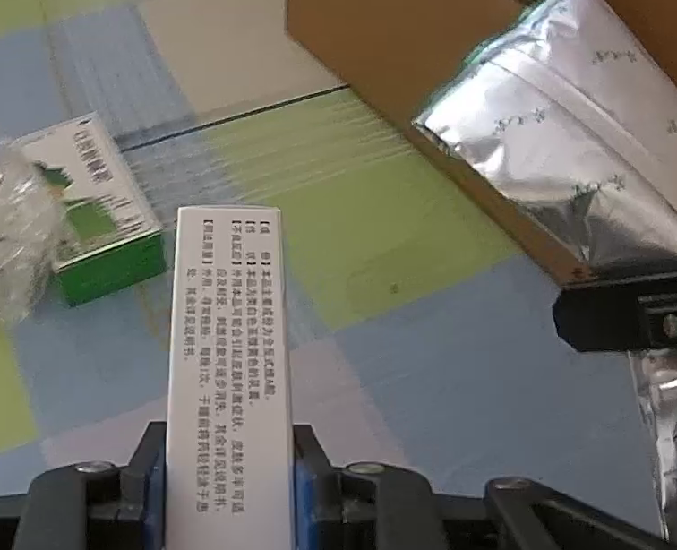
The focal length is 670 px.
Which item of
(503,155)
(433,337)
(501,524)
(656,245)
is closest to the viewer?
(501,524)

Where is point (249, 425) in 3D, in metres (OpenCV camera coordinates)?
(-0.018, 0.030, 0.132)

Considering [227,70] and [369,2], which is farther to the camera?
[227,70]

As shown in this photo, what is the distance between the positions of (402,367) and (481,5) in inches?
7.11

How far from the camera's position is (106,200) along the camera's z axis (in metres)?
0.32

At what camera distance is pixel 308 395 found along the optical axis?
0.30 meters

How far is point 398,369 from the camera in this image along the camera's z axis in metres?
0.31

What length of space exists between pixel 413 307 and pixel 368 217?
6.4cm

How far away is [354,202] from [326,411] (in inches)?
5.23

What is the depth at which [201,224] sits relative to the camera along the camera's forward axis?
0.512 ft

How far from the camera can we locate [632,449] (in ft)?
0.97

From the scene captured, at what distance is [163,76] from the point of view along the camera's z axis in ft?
1.44

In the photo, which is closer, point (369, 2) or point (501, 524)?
point (501, 524)

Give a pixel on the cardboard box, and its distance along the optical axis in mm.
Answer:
(425, 3), 341 mm

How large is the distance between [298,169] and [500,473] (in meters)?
0.21

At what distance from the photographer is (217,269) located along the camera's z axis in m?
0.15

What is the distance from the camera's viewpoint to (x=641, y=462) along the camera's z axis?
11.52 inches

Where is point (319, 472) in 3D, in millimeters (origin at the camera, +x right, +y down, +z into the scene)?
(-3, 34, 113)

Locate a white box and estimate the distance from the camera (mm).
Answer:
[230, 370], 137 mm
